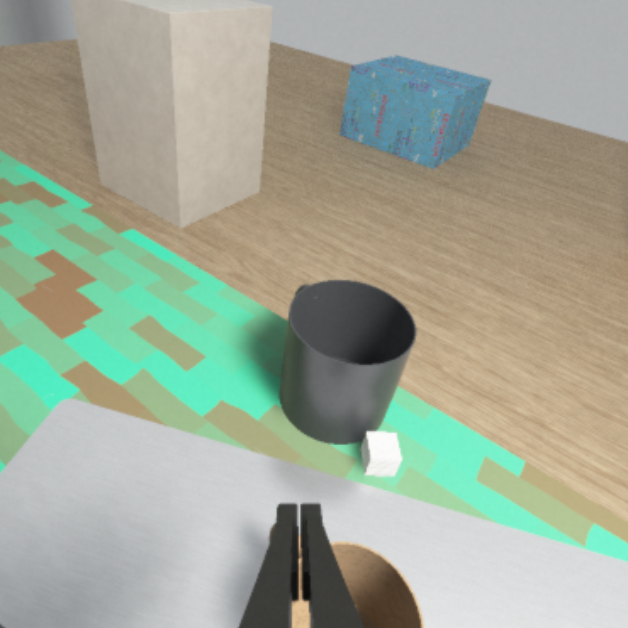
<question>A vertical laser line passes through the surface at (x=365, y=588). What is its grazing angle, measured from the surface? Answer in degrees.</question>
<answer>2°</answer>
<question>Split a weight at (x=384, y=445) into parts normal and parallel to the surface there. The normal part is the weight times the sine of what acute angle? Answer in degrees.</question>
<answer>90°</answer>
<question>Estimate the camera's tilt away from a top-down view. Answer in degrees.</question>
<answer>50°</answer>
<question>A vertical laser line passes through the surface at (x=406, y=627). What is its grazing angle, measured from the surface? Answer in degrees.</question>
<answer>1°</answer>
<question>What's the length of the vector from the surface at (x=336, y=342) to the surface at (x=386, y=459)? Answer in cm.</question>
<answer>13 centimeters</answer>
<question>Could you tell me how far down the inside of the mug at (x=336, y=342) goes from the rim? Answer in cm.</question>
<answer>9 centimeters</answer>
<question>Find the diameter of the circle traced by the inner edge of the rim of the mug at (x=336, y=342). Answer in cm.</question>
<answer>10 centimeters</answer>
